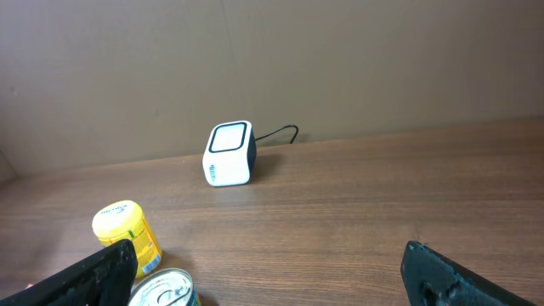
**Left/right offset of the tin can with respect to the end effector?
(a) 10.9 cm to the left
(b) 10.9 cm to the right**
(a) 10.9 cm to the left

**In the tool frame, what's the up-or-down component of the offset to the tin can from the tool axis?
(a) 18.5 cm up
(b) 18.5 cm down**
(b) 18.5 cm down

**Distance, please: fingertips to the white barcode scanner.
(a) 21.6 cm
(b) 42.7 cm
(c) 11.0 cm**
(b) 42.7 cm

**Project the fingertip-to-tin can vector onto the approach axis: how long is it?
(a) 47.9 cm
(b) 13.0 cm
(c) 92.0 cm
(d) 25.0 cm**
(b) 13.0 cm

